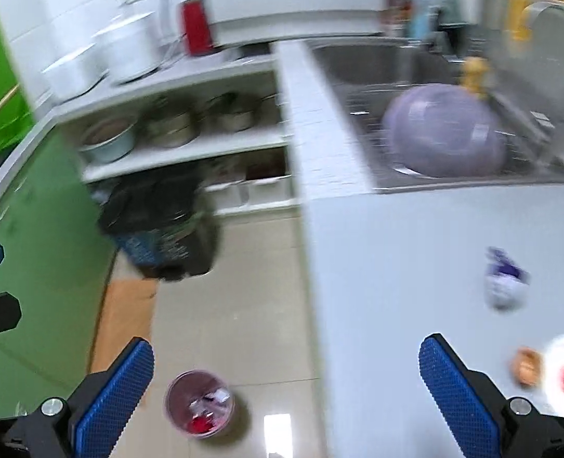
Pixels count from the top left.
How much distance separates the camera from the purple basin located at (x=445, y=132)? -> 42.0cm.
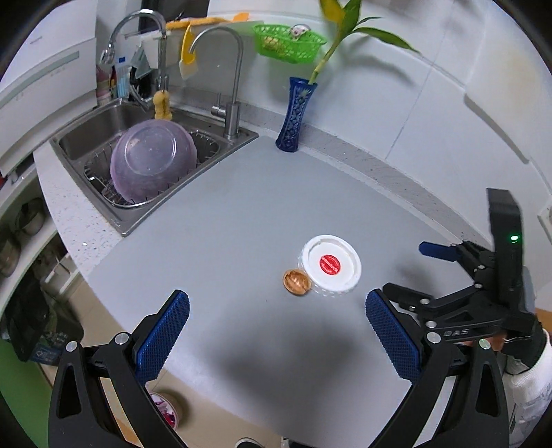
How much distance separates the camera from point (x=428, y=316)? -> 12.8cm.
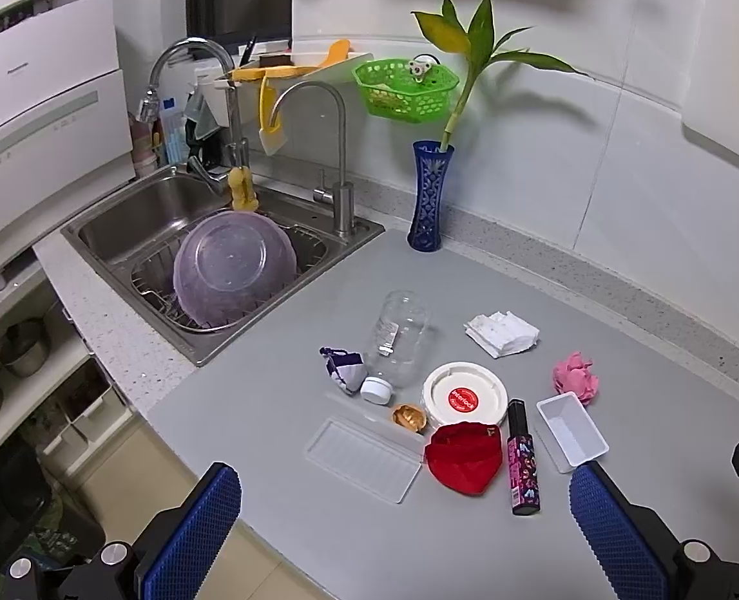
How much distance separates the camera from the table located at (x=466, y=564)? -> 28.0cm.
